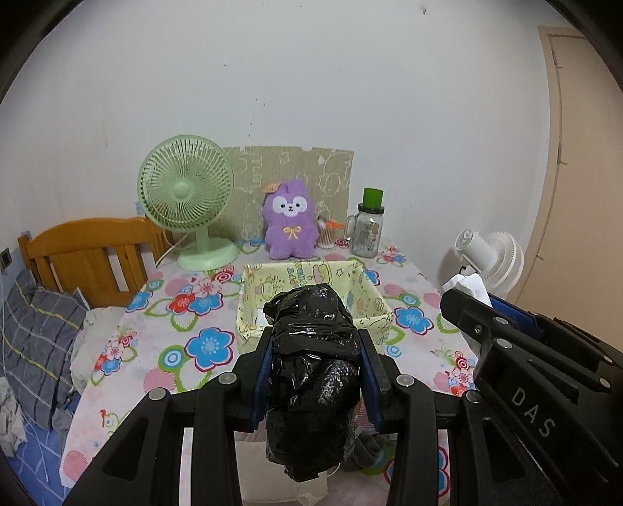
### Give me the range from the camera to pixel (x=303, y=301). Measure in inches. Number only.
4.7

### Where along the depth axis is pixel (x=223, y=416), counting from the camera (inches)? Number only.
2.3

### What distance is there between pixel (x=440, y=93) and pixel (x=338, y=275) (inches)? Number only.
28.5

